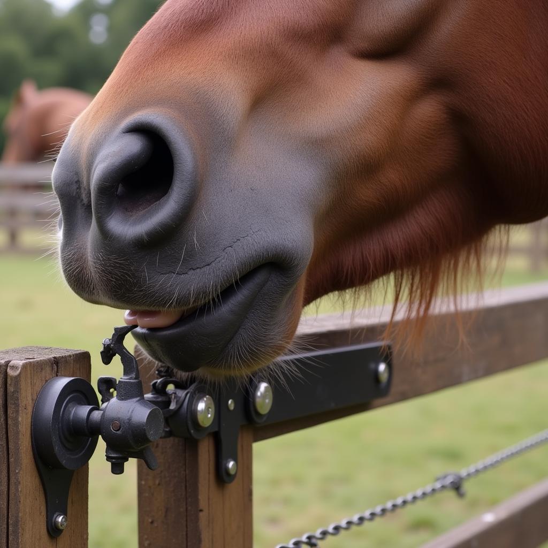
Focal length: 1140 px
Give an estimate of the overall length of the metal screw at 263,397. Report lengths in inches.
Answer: ~0.9 in
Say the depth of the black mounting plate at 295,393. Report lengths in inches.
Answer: ~32.2 in
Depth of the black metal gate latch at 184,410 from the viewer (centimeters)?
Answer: ~70.2 cm
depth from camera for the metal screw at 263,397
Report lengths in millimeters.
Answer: ~771 mm
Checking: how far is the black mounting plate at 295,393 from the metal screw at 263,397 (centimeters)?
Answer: ~5.3 cm
